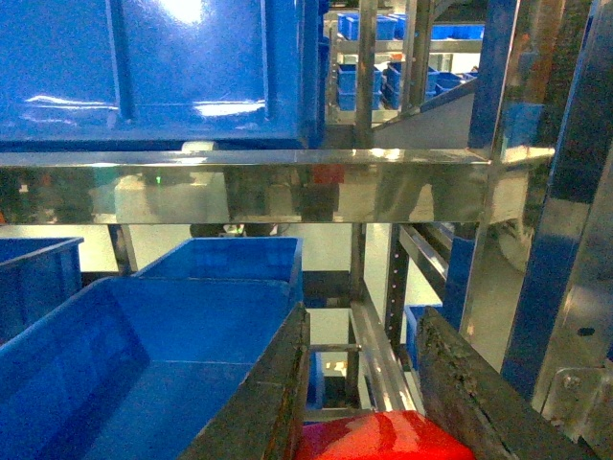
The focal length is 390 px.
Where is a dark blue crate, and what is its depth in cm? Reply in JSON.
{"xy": [145, 355], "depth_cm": 69.0}
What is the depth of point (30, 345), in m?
0.483
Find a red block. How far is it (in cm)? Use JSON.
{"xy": [383, 439], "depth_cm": 7.2}
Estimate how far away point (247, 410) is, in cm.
6.6
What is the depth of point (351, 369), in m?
1.066
